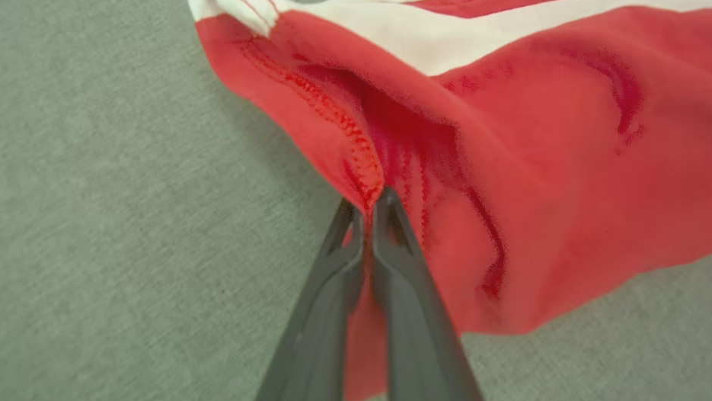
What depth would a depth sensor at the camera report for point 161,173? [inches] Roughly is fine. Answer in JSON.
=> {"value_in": 6}
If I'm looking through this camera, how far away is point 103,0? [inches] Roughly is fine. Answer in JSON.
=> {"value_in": 7}
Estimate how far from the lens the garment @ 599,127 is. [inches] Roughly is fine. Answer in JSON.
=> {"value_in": 5}
